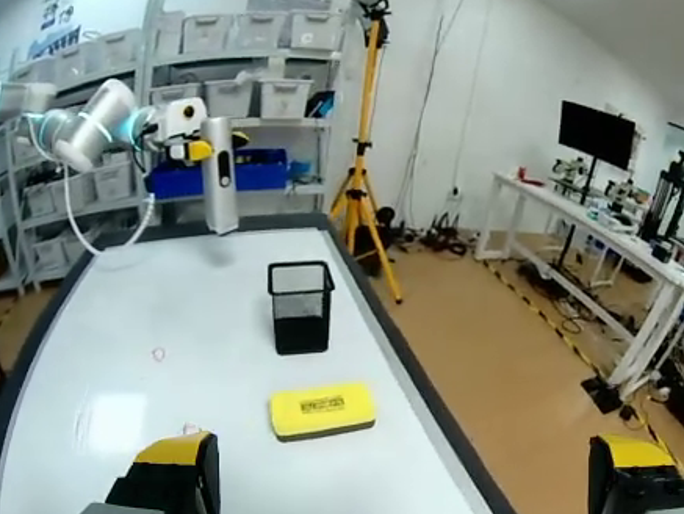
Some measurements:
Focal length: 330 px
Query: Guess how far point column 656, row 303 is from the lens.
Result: Approx. 101 centimetres
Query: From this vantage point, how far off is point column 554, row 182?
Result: Approx. 242 centimetres
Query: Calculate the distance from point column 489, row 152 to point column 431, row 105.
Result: Approx. 75 centimetres
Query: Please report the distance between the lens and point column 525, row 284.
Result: Approx. 224 centimetres
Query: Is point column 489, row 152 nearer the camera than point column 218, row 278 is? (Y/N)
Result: N
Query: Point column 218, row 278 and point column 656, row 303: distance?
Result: Approx. 175 centimetres
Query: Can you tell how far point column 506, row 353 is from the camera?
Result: Approx. 155 centimetres
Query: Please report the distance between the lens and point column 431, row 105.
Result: Approx. 246 centimetres
